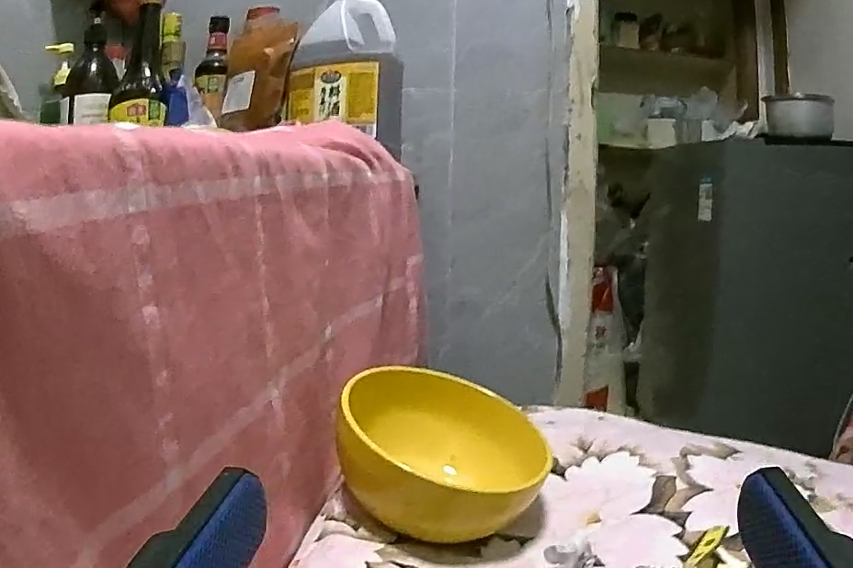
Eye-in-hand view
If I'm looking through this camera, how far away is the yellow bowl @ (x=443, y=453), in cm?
40.4 cm.

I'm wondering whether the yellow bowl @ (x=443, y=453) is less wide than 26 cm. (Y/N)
Y.

